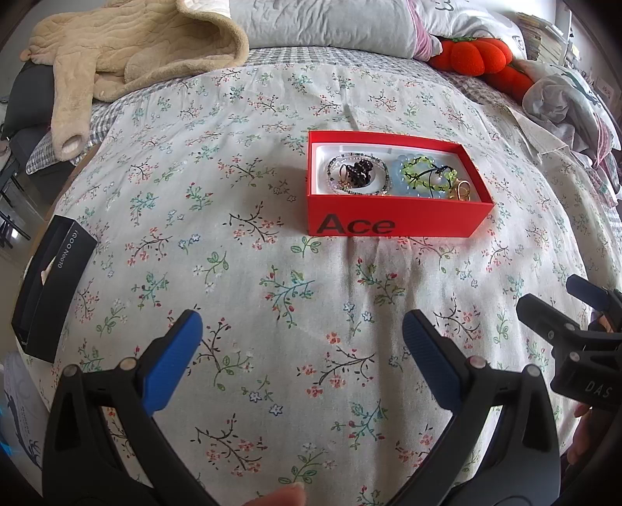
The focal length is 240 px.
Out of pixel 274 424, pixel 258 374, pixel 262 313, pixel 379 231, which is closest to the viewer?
pixel 274 424

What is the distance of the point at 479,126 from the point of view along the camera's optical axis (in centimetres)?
34.8

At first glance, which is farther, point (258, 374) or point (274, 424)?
point (258, 374)

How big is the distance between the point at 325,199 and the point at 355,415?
0.542ft

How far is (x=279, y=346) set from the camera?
6.77 inches

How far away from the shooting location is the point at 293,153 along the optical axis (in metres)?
0.276

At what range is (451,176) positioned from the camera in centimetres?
17.6

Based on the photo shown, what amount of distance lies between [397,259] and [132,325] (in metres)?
0.251

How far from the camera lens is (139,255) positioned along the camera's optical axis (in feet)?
0.688

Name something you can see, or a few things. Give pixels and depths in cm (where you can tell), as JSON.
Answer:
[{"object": "beige fleece garment", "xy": [128, 51]}, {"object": "black box", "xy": [51, 288]}, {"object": "red box", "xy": [393, 224], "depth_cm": 20.2}]

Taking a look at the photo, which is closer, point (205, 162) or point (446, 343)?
point (446, 343)

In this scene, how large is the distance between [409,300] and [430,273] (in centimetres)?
3.4

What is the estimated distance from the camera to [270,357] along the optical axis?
167mm

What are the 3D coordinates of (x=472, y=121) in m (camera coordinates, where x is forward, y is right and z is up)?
(0.351, 0.357, 0.257)

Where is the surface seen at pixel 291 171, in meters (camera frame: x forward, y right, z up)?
(0.264, -0.010, 0.084)

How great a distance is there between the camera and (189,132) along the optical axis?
33.4 cm

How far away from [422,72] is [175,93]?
23.19 inches

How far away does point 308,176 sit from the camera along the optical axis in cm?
19.2
